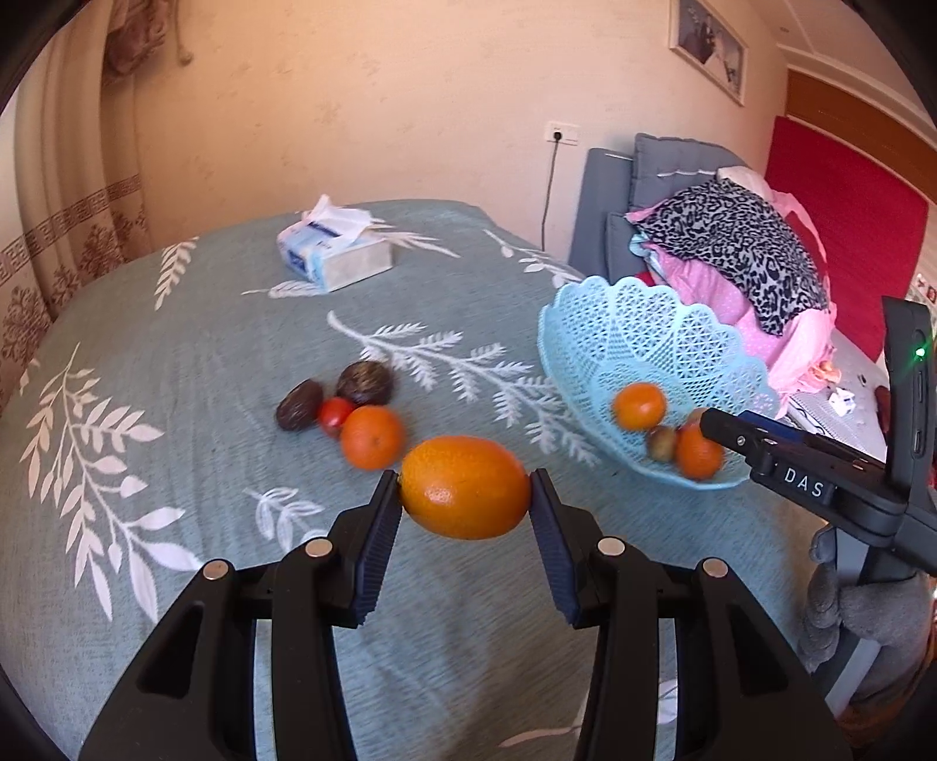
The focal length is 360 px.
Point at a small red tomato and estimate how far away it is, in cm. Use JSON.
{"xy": [333, 413], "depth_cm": 22.1}
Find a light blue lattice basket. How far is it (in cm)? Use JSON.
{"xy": [603, 336], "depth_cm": 31.4}
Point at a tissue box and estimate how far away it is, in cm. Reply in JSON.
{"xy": [304, 244], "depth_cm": 35.7}
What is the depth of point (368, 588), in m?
0.07
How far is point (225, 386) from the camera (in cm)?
25.1
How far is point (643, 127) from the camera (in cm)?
129.1
